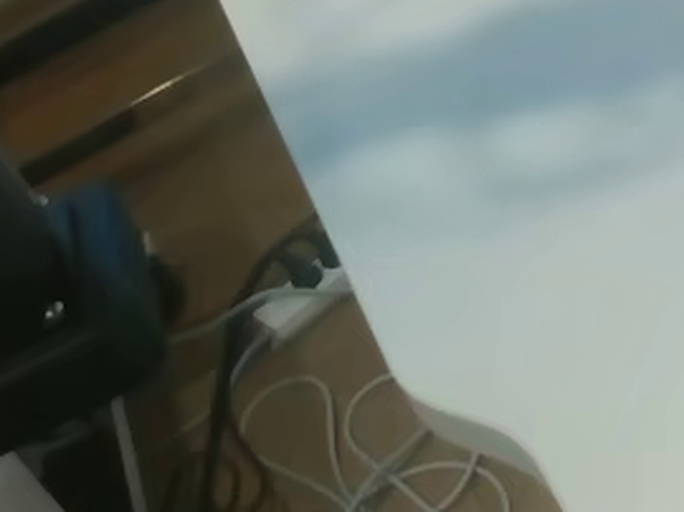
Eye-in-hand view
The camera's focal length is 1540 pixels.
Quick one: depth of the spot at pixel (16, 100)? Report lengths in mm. Estimated at 2249 millimetres.
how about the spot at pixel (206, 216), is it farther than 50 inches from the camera Yes.
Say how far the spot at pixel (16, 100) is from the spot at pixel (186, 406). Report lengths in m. 0.878 metres or so.
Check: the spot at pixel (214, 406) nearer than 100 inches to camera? Yes.
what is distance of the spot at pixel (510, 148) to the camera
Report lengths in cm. 48.6 centimetres.
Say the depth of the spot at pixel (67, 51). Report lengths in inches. I'd estimate 89.5 inches.
